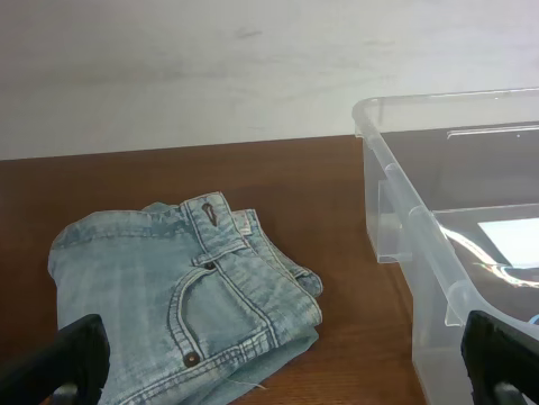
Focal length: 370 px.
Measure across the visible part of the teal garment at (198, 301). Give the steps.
Real size ≈ 20.1 cm
Opposite edges: (58, 325), (320, 281)
Size in the image = sqrt((320 - 58)^2 + (325 - 281)^2) = 266 px
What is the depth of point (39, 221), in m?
0.46
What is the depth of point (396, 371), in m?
0.26
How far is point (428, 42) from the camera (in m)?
0.55
